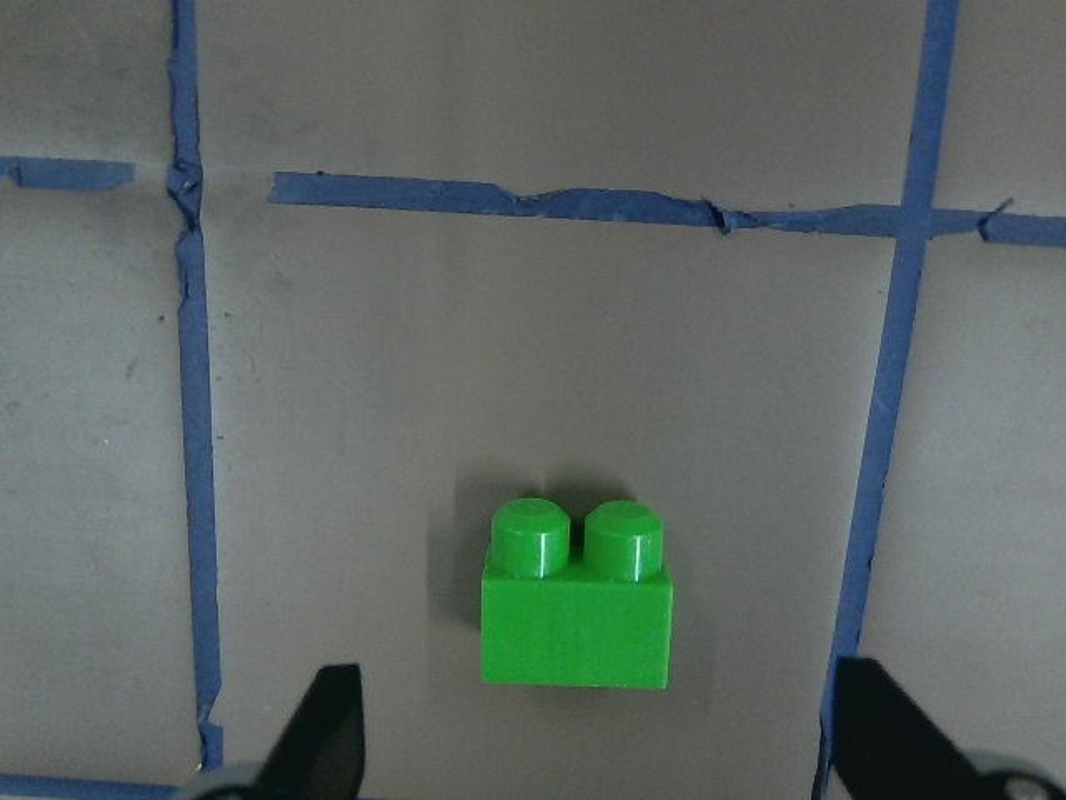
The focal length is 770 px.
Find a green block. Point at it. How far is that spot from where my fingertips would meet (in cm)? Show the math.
Where the fingertips would meet: at (593, 679), depth: about 16.0 cm
Green block: at (572, 617), depth: about 25.3 cm
Forward = object depth - fingertip depth = 25.3 - 16.0 = 9.3 cm
Right of the fingertips: about 0.0 cm
Down from the fingertips: about 1.3 cm
Straight-line distance = sqrt(forward^2 + right^2 + down^2) = sqrt(9.3^2 + 0.0^2 + 1.3^2) = 9.4 cm
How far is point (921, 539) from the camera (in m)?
0.28
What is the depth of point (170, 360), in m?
0.27
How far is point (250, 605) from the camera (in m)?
0.29
